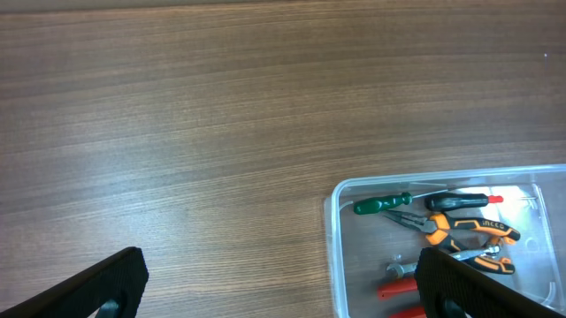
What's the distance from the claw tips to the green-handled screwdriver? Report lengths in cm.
26.9
